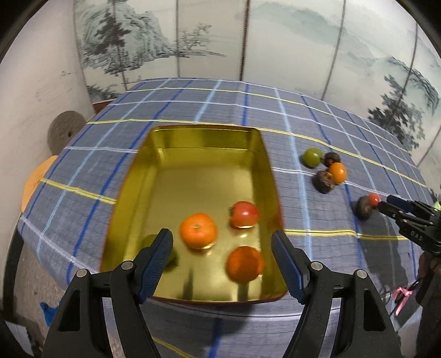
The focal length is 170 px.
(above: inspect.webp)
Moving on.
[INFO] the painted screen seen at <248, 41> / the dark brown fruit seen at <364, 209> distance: 887 millimetres.
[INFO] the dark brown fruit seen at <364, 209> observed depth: 198 millimetres.
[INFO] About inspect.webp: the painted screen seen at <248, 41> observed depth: 620 millimetres.
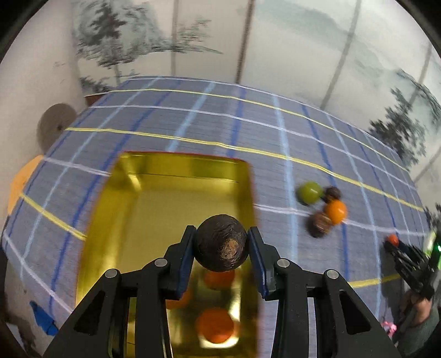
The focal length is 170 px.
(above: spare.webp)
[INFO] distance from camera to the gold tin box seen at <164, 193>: 225 millimetres.
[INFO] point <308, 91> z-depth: 711 millimetres.
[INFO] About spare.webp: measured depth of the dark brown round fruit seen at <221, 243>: 99 millimetres.
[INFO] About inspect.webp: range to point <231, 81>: 536 millimetres.
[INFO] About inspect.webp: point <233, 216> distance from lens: 188 millimetres.
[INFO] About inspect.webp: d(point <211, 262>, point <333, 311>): 169 millimetres.
